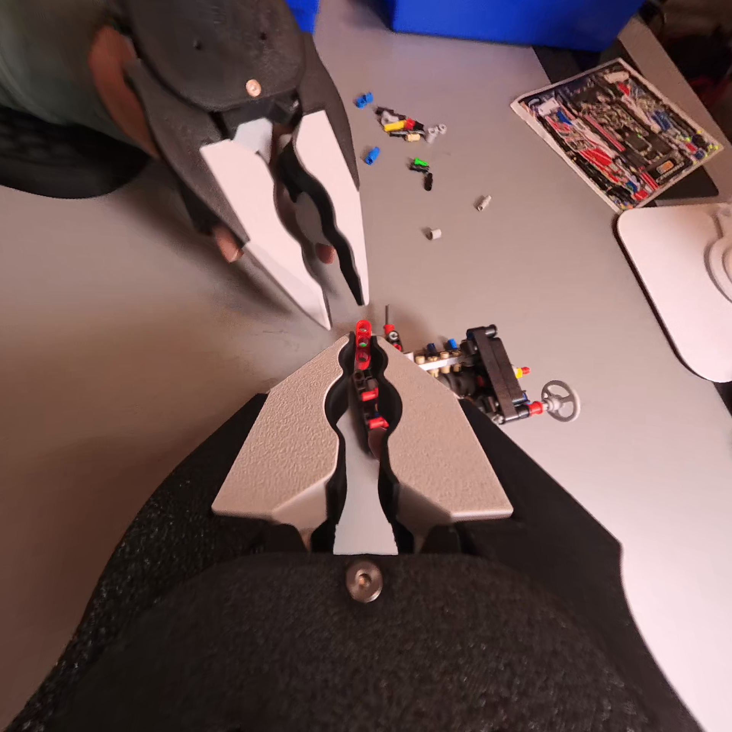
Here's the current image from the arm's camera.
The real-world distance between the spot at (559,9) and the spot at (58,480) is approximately 58.9 centimetres.
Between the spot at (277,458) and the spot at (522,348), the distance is 21.0 centimetres.
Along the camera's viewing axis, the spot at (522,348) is 22.9 centimetres out.
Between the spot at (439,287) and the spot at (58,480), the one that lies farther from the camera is the spot at (439,287).
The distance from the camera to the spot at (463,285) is 23.9 centimetres.
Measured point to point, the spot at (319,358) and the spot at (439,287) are 15.4 centimetres apart.
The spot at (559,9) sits 32.1 centimetres from the camera.
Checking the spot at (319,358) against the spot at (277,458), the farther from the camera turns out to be the spot at (319,358).
